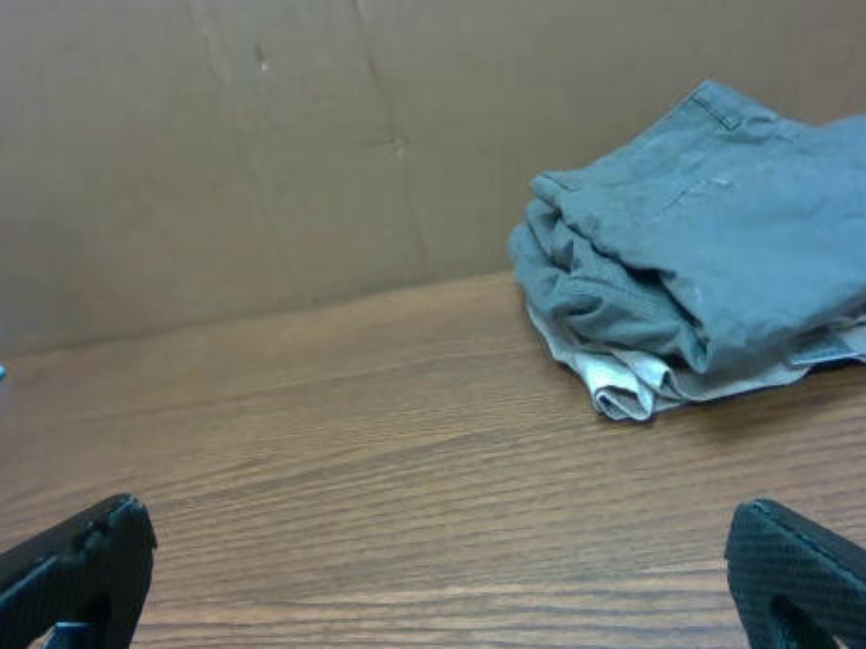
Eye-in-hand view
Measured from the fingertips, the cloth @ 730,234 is 36 centimetres away.
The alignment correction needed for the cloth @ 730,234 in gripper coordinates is 18 centimetres to the right and 5 centimetres down.
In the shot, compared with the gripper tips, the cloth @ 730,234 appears higher.
